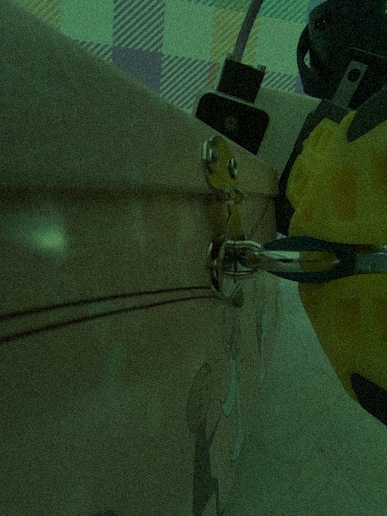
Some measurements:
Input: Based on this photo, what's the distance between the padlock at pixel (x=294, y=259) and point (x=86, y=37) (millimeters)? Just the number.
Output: 653
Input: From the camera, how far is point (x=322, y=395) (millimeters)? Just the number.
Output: 180
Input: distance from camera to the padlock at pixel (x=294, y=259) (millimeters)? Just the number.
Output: 74
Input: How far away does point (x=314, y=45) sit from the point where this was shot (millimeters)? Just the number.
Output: 217
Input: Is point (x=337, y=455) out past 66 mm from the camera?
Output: yep
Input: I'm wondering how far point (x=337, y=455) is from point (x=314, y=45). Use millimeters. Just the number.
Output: 249
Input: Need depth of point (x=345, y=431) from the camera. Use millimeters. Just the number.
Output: 153
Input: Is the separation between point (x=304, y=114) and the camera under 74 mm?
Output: nope
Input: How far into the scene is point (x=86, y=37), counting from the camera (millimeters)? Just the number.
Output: 549
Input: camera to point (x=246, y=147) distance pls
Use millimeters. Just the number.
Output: 182
